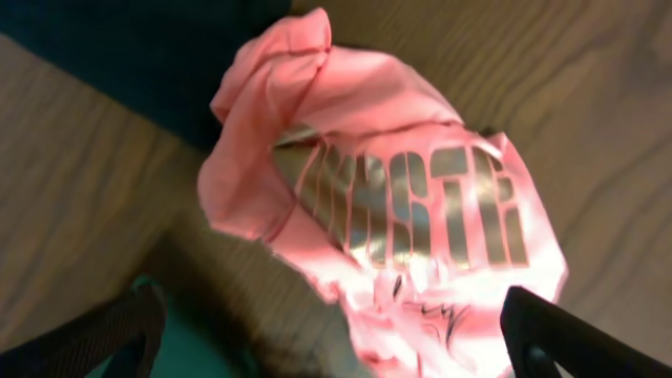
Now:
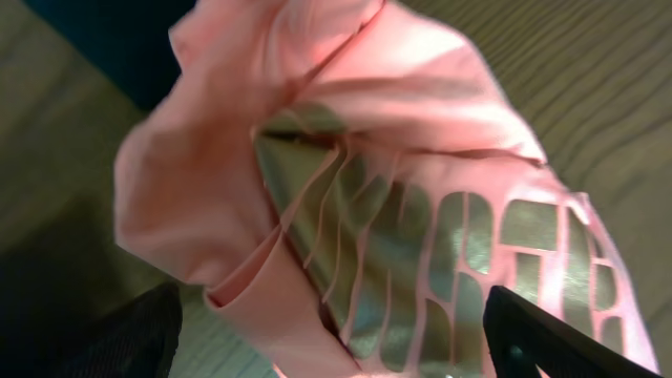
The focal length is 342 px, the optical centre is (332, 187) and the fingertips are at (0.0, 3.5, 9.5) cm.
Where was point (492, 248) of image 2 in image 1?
[427, 182]
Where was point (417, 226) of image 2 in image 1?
[378, 179]
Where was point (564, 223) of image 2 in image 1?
[470, 155]
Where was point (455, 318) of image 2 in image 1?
[411, 228]
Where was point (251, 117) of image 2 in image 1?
[266, 140]
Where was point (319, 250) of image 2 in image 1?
[319, 205]
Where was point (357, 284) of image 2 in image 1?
[348, 219]
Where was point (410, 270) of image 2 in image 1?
[380, 205]
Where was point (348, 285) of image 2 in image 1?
[343, 221]
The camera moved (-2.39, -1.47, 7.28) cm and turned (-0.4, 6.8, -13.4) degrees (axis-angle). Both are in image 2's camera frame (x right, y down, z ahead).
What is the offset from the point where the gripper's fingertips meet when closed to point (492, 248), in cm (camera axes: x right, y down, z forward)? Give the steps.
Match in image 1: (427, 182)
Lens distortion: small
Without the rotation = (427, 182) rotated by (0.4, -6.8, 13.4) degrees = (384, 197)
Shift in x = 384 - 492 = -108 px
Pixels from centre = 384 - 332 = 52 px
Depth = (focal length * move right - pixels from centre * move ahead) / shift = (342 * (-2.39) - 52 * 7.28) / (-108) = (-817.38 - 378.56) / (-108) = -1195.94 / (-108) = 11.1 cm
Right of the camera = (x - centre x) * depth / focal length = (492 - 332) * 11.1 / 342 = 5.2 cm
Down from the camera = (y - centre y) * depth / focal length = (248 - 187) * 11.1 / 342 = 2.0 cm
From the fingertips = (right, down, depth) - fingertips = (5.2, 2.0, 11.1) - (0.0, 3.5, 9.5) = (5.2, -1.5, 1.6) cm
Between the fingers? no
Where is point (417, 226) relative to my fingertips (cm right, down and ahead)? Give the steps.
Match in image 1: (378, 179)
Lens distortion: small
Without the rotation = (378, 179) rotated by (0.4, -6.8, 13.4) degrees = (338, 183)
Shift in x = 338 - 417 = -79 px
Pixels from centre = 338 - 332 = 6 px
Depth = (focal length * move right - pixels from centre * move ahead) / shift = (342 * (-2.39) - 6 * 7.28) / (-79) = (-817.38 - 43.68) / (-79) = -861.06 / (-79) = 10.9 cm
Right of the camera = (x - centre x) * depth / focal length = (417 - 332) * 10.9 / 342 = 2.7 cm
Down from the camera = (y - centre y) * depth / focal length = (226 - 187) * 10.9 / 342 = 1.2 cm
From the fingertips = (right, down, depth) - fingertips = (2.7, 1.2, 10.9) - (0.0, 3.5, 9.5) = (2.7, -2.3, 1.4) cm
Between the fingers? no
